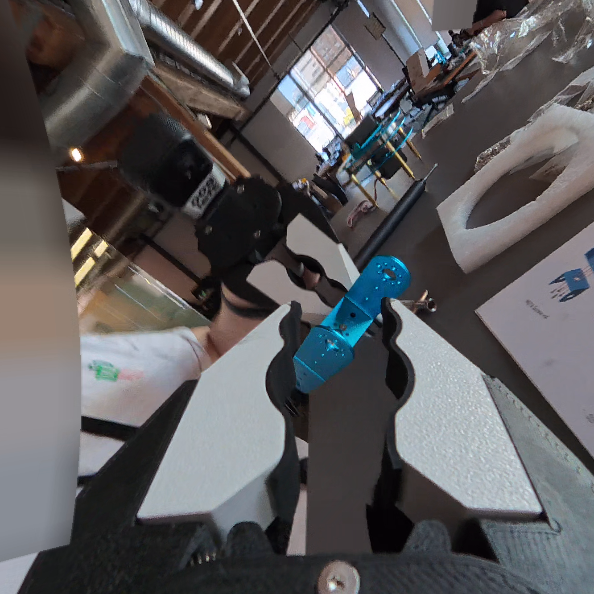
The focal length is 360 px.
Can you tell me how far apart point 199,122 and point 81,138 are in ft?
3.488

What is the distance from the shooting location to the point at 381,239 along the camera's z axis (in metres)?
0.413

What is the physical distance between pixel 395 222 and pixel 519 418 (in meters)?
0.368

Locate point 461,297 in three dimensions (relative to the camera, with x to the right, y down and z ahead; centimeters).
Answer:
(10.9, 0.1, 22.5)

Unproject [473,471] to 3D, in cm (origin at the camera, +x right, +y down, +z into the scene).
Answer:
(3.4, 3.4, 6.3)

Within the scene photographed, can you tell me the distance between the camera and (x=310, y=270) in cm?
28.0

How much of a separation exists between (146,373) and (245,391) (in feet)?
1.093

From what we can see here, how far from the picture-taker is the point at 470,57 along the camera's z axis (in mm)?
3310

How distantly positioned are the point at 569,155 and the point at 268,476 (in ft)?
0.964

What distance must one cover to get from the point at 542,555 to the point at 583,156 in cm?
23.7

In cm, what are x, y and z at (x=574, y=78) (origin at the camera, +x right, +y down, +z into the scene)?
(25.6, -19.9, 32.1)

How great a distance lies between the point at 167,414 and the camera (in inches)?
3.37

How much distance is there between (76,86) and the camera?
2.729 meters

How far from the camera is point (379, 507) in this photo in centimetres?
15.8

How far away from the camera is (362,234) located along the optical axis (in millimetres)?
508

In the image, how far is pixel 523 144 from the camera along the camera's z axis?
0.278 meters

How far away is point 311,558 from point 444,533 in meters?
0.022

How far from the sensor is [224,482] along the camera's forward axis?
0.067 meters
